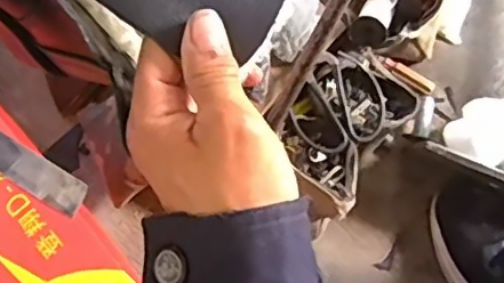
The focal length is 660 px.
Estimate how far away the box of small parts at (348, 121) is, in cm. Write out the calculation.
Edges: (402, 80), (313, 215)
True size ≈ 18.2 cm
Apparent size = √((402 − 313)² + (215 − 80)²) = 162 px
Depth = focal length × true size ÷ apparent size = 660 × 18.2 ÷ 162 = 74.1 cm
